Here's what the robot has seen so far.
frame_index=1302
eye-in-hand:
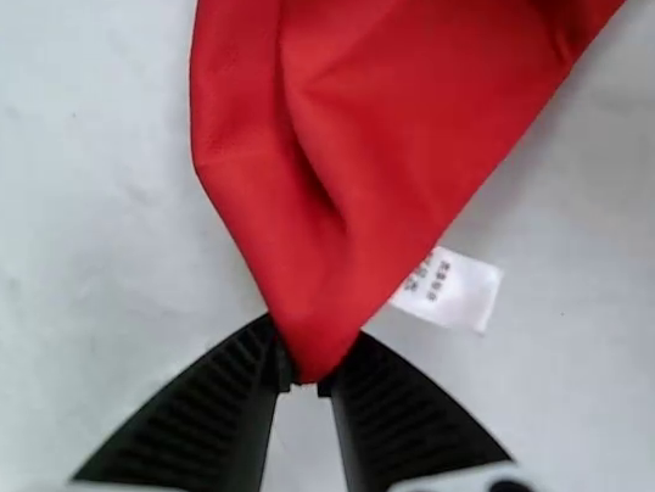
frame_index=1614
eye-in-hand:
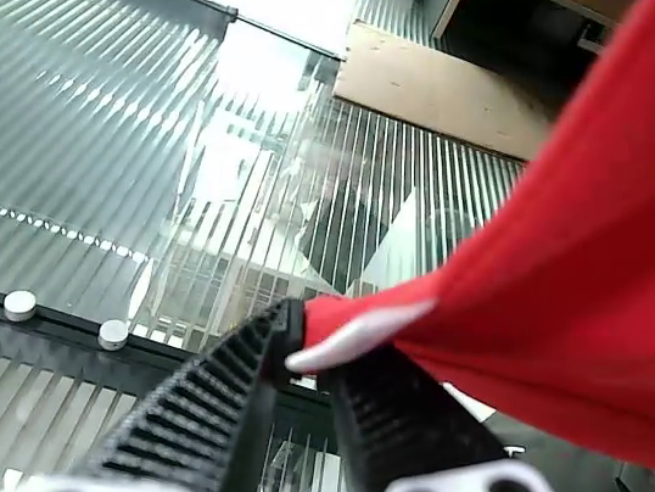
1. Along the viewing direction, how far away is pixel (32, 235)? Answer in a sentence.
In this image, the depth of pixel (32, 235) is roughly 88.7 cm.
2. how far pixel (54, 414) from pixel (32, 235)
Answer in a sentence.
Going straight from pixel (54, 414) to pixel (32, 235) covers 33.8 cm.
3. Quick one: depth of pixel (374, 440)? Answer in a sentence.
The depth of pixel (374, 440) is 8.8 cm.
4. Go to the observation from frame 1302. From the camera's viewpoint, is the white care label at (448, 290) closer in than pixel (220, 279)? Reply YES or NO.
YES.
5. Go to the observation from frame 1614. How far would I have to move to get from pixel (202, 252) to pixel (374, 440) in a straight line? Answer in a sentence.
Between pixel (202, 252) and pixel (374, 440), the distance is 94.7 cm.
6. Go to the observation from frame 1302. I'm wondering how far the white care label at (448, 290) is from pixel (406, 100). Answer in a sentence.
The distance of pixel (406, 100) from the white care label at (448, 290) is about 5.1 cm.
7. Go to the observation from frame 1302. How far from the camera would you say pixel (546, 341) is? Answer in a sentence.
Pixel (546, 341) is at a depth of 14.7 cm.
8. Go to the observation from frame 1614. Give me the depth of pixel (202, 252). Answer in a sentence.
Pixel (202, 252) lies at roughly 100.5 cm from the camera.
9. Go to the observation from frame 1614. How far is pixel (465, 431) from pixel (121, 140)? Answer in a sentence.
Measured point to point, pixel (465, 431) and pixel (121, 140) are 115.5 cm apart.
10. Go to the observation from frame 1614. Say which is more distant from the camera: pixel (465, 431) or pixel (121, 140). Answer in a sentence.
Between pixel (465, 431) and pixel (121, 140), the more distant from the lens is pixel (121, 140).
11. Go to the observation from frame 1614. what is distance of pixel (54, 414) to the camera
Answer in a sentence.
Pixel (54, 414) is at a depth of 67.2 cm.
